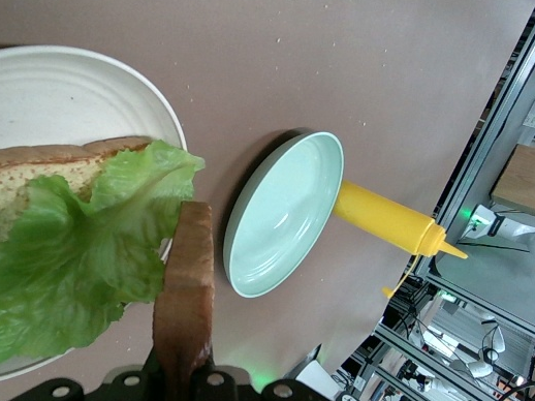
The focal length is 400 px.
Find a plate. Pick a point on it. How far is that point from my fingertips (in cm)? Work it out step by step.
Where the fingertips would meet: at (183, 349), depth ~ 16.4 cm
Plate: at (284, 204), depth ~ 46.9 cm
Forward = object depth - fingertip depth = 46.9 - 16.4 = 30.5 cm
Right of the fingertips ~ 9.9 cm
Down from the fingertips ~ -5.5 cm
Distance = sqrt(forward**2 + right**2 + down**2) = sqrt(30.5**2 + 9.9**2 + (-5.5)**2) = 32.5 cm
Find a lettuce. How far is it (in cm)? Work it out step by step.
Pixel: (75, 259)
Opposite edges: (3, 360), (163, 143)
Size in pixels = sqrt((163 - 3)**2 + (360 - 143)**2) = 270 px
Real size ~ 15.6 cm
Distance = focal length * real size / size in pixels = 400 * 15.6 / 270 = 23.1 cm
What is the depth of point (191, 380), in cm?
12.0
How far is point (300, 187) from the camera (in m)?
0.479
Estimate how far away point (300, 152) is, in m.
0.433
